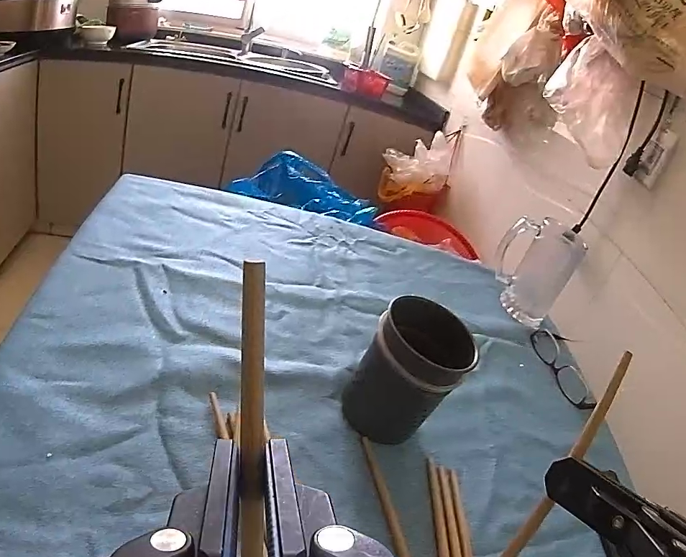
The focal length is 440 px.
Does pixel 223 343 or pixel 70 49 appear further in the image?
pixel 70 49

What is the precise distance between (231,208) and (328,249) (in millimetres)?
146

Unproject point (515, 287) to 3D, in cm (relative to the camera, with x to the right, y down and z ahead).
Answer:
(26.9, 0.6, 64.9)

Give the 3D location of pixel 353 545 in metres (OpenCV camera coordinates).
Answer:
(0.004, 0.050, 0.073)

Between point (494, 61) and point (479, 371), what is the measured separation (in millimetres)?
913

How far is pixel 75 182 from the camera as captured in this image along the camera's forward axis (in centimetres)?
142.2

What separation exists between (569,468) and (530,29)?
1.094 metres

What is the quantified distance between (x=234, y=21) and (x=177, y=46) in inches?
15.90

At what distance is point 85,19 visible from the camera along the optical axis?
142.3cm

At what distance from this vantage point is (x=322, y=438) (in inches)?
13.26

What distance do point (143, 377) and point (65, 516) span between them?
5.23 inches

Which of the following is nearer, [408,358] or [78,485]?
[78,485]

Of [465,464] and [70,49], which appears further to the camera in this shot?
[70,49]

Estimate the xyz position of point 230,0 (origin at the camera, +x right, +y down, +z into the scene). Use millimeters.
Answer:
(-429, -1287, 1681)

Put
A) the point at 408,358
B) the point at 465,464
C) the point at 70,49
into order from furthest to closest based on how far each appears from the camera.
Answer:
the point at 70,49
the point at 465,464
the point at 408,358

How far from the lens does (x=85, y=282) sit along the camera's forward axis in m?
0.376

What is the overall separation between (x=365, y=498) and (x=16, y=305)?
4.594 feet

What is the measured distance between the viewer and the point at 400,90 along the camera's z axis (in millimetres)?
1792

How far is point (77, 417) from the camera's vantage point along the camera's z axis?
261mm

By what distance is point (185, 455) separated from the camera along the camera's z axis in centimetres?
27.5

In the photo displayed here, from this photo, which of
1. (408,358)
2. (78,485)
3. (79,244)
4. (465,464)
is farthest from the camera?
(79,244)

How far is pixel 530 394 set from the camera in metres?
0.499

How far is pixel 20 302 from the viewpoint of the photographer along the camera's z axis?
3.909ft
